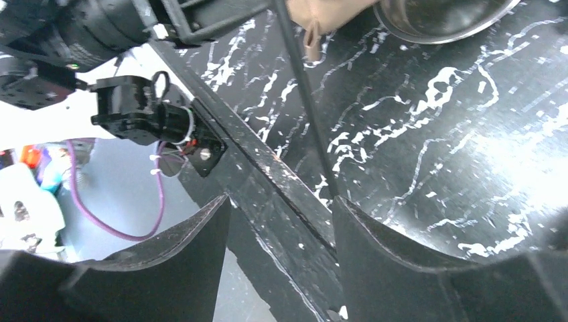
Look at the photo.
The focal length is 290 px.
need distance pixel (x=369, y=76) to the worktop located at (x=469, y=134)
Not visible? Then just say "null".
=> Around 12.4 cm.
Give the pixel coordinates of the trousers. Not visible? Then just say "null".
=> null
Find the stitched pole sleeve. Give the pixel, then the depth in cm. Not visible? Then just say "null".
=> null
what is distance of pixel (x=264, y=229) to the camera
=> Around 40.0 cm.
